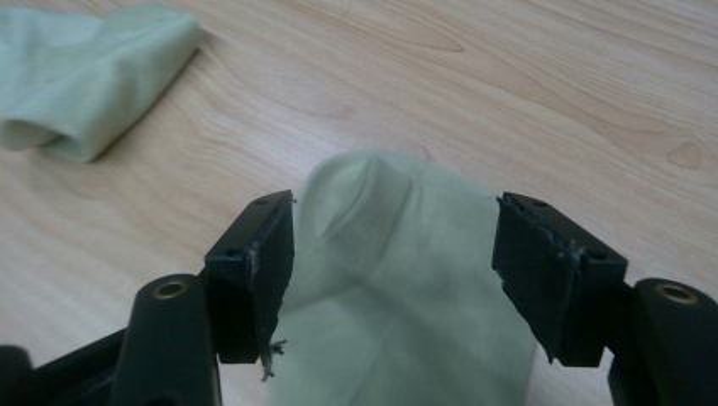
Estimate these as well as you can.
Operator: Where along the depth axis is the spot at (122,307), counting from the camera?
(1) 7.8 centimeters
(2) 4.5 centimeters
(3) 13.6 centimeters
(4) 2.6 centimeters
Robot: 3
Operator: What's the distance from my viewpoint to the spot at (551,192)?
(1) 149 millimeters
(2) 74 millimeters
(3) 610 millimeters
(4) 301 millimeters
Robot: 1
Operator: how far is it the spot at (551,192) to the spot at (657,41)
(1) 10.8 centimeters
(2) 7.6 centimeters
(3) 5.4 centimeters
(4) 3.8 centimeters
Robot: 1
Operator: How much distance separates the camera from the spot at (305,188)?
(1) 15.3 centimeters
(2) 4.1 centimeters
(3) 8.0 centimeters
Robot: 1
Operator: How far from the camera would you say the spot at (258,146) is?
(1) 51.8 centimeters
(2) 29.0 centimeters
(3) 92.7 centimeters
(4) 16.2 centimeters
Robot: 4
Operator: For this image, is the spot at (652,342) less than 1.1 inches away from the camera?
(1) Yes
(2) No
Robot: 2
